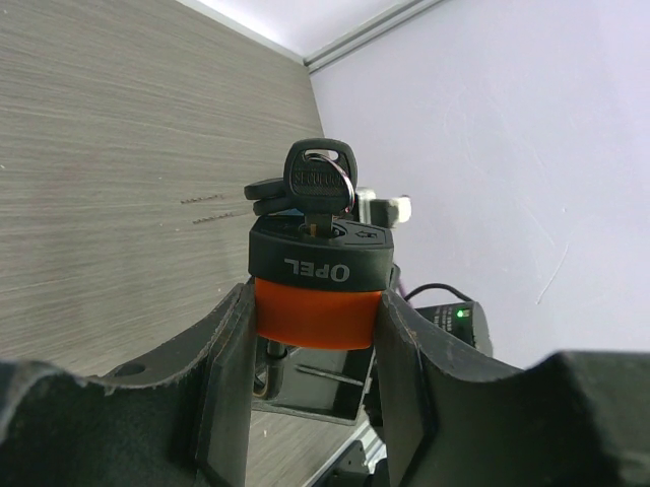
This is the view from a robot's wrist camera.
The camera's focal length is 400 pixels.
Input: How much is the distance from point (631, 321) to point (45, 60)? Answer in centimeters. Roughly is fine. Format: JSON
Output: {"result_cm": 86}
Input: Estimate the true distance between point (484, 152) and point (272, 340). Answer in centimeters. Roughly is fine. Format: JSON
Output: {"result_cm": 70}
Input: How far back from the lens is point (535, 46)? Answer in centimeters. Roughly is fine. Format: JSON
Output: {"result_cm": 67}
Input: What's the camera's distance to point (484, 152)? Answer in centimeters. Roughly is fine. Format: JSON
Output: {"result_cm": 72}
